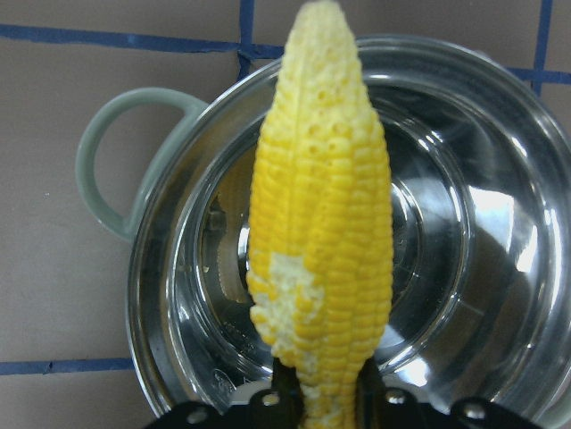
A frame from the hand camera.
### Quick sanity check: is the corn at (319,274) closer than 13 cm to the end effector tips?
yes

